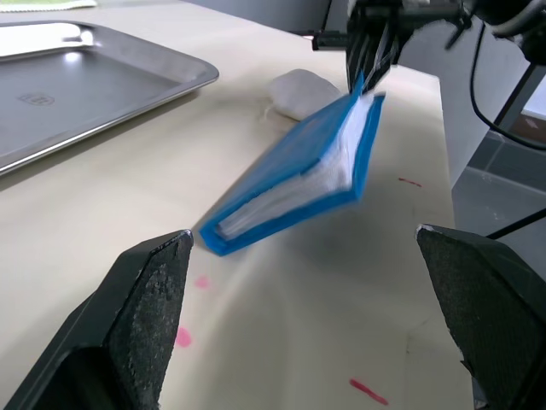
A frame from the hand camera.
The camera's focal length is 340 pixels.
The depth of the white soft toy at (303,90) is 33.4 cm.
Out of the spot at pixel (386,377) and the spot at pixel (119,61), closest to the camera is the spot at pixel (386,377).
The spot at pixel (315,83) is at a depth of 34.0 cm.
